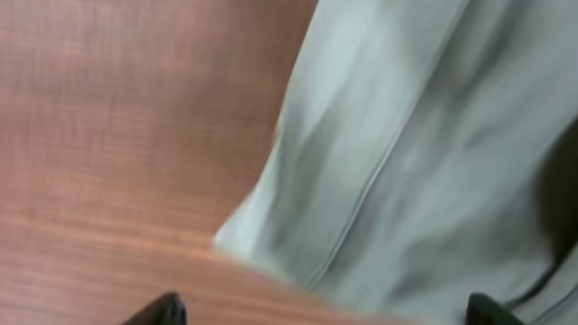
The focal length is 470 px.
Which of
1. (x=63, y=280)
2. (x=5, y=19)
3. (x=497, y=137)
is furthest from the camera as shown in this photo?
(x=63, y=280)

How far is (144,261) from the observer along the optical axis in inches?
7.68

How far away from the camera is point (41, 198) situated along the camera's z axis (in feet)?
0.589

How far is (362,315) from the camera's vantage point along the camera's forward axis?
0.212 metres

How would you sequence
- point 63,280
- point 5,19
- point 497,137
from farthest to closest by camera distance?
point 63,280 > point 497,137 > point 5,19

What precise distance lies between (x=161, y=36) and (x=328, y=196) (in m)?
0.082

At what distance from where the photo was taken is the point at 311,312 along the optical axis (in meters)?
0.211

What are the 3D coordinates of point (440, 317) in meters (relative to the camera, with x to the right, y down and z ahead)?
(0.070, 0.071, 0.214)

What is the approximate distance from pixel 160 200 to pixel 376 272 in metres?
0.093

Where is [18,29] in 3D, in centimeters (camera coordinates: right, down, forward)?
(-8.3, -4.1, 15.0)

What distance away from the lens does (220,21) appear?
0.149 meters

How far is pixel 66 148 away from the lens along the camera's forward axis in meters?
0.170

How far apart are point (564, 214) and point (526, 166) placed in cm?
3.1

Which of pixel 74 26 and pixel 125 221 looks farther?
pixel 125 221

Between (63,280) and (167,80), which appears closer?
(167,80)

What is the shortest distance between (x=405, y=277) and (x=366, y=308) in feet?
0.077

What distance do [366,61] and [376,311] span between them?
0.380 ft

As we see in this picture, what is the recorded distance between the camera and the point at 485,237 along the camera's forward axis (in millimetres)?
191

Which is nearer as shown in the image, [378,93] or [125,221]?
[378,93]

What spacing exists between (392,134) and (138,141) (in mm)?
90

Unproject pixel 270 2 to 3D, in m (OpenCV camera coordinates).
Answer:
(-0.005, -0.050, 0.146)

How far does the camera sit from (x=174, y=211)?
183 millimetres

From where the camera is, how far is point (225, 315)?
21.0cm
